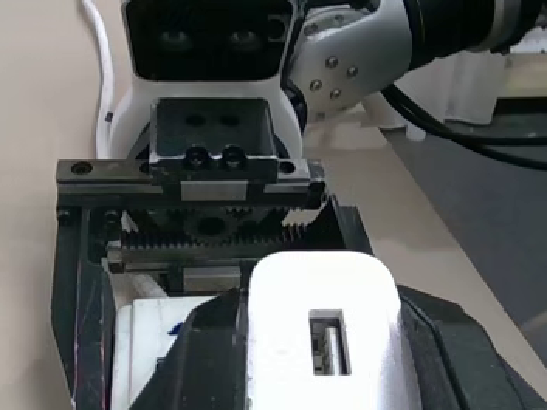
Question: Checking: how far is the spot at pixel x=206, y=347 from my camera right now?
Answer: 0.076 metres

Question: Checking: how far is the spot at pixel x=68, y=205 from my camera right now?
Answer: 0.166 metres

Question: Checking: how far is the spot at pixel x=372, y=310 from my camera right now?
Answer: 0.089 metres

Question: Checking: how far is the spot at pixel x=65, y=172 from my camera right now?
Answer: 0.166 metres

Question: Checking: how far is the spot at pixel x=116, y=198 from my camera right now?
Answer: 0.167 metres

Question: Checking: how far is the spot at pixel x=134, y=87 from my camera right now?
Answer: 0.168 metres

